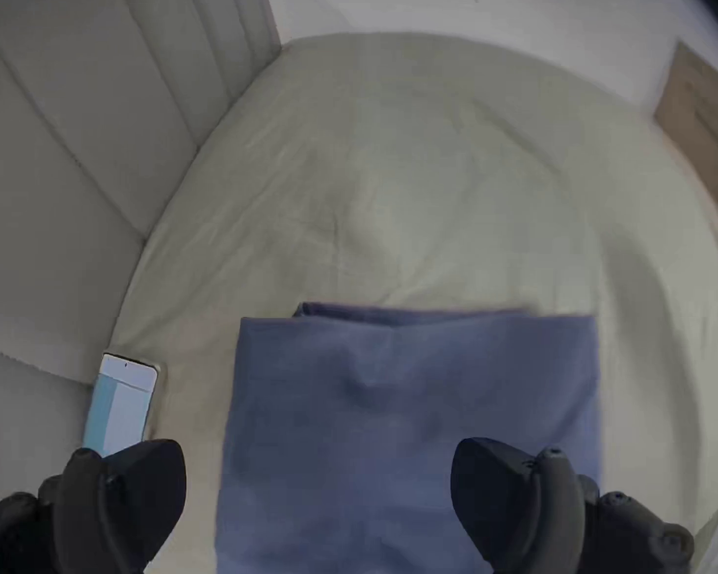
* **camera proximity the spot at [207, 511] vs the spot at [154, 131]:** The spot at [207, 511].
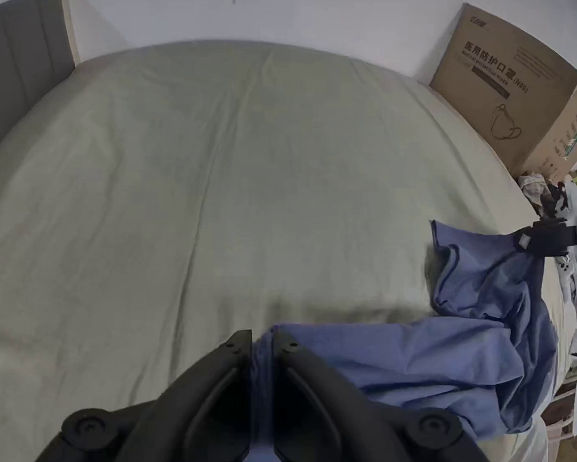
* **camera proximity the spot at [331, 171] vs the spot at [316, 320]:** The spot at [316, 320].
